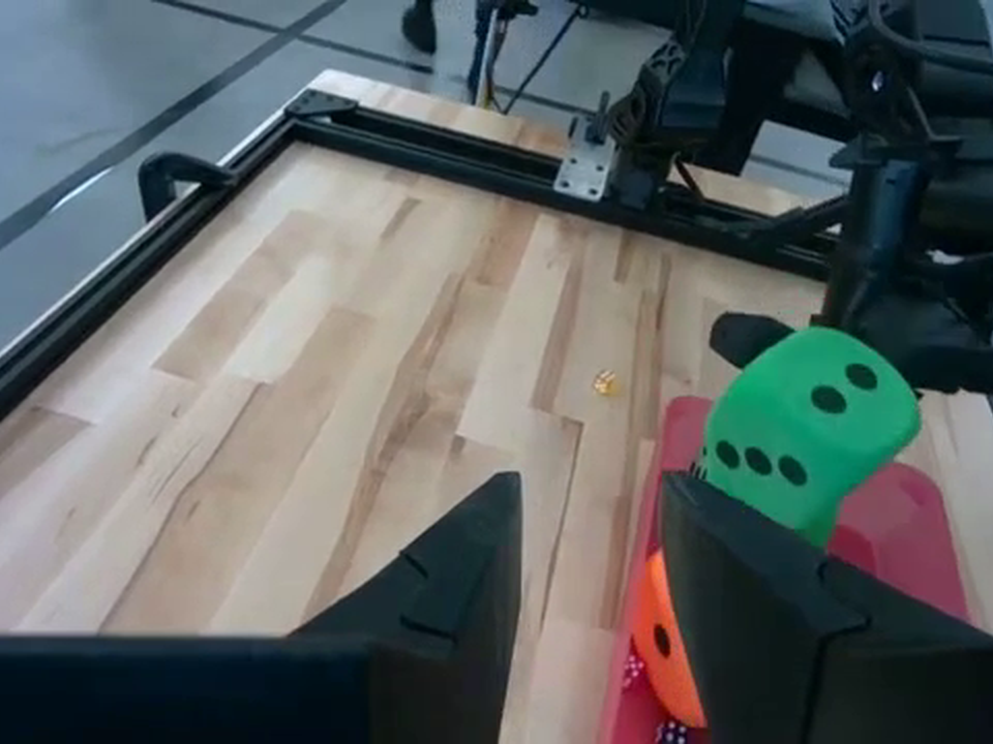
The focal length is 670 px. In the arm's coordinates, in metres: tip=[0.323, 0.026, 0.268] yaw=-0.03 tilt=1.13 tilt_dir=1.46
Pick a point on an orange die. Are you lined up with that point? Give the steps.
Orange die: at (660, 647)
Where the gripper would land if it went straight down: below the image
Error right in the image ≈ 0.096 m
Error up in the image ≈ 0.080 m
Image right, in the arm's axes = (cos(yaw), sin(yaw)) = (cos(-0.03), sin(-0.03)) = (1.000, -0.030)
Image up, in the arm's axes = (-sin(yaw), cos(yaw)) = (0.030, 1.000)
Move = error right * image right + error up * image up = 0.096 * (1.000, -0.030) + 0.080 * (0.030, 1.000) = (0.098, 0.077) m
Target = tip + move = (0.323, 0.026) + (0.098, 0.077) = (0.421, 0.103) m
Distance to move = sqrt(0.098^2 + 0.077^2) = 0.125 m
Lined up (within 0.02 m)? 0.125 >= 0.02, so no
